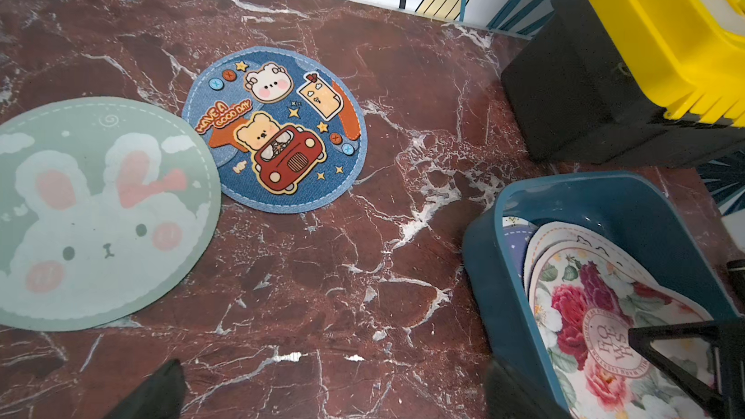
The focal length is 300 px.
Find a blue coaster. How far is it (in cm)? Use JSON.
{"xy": [276, 116], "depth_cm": 30.9}
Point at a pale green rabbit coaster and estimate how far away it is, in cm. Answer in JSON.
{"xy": [77, 210], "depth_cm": 22.7}
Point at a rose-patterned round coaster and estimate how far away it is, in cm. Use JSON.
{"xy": [589, 300], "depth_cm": 29.7}
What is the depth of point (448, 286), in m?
0.29
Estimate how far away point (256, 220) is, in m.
0.27
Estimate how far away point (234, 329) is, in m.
0.23
